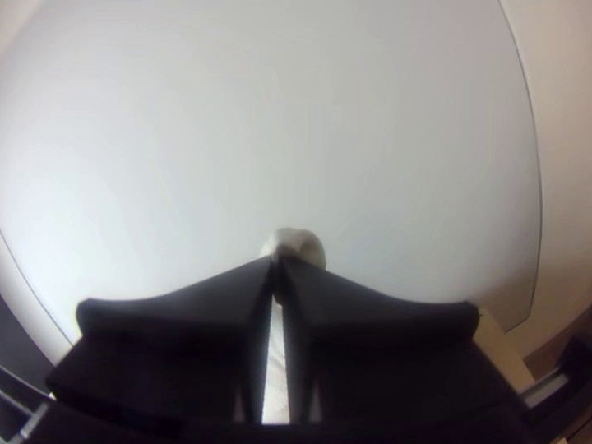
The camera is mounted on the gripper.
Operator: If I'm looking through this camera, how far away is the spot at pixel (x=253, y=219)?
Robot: Approximately 0.594 m.
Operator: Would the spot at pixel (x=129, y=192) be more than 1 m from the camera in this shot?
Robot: No.
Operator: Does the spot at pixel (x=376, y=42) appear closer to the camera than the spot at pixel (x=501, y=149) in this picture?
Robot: Yes.
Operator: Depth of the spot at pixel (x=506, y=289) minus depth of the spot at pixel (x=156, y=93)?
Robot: Approximately 0.200 m.
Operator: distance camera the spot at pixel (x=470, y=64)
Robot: Approximately 0.446 m.
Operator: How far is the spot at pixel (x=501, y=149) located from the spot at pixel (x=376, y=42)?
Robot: Approximately 0.382 m.
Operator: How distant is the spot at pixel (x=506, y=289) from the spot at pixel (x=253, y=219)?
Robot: Approximately 0.782 m.
